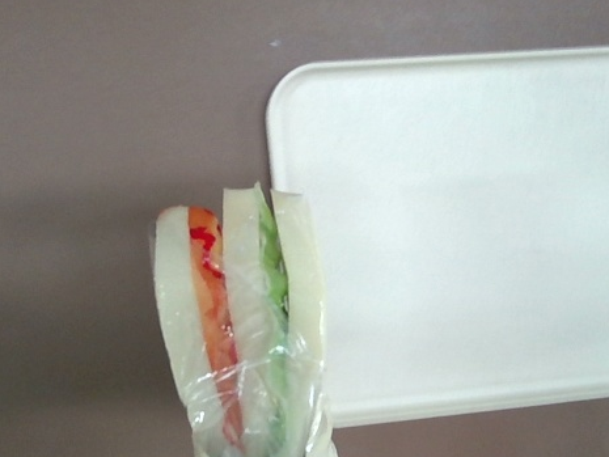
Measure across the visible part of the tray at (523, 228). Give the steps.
True size: about 27.6 cm
Edge pixels: (504, 54), (525, 406)
Size in pixels = sqrt((525 - 504)^2 + (406 - 54)^2) = 353 px
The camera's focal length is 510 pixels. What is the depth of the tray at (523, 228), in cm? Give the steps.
Depth = focal length * true size / size in pixels = 510 * 27.6 / 353 = 39.9 cm
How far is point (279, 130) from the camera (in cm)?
34.0
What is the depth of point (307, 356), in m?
0.162
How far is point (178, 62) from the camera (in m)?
0.323
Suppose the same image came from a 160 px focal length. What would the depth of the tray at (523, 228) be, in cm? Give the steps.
Depth = focal length * true size / size in pixels = 160 * 27.6 / 353 = 12.5 cm
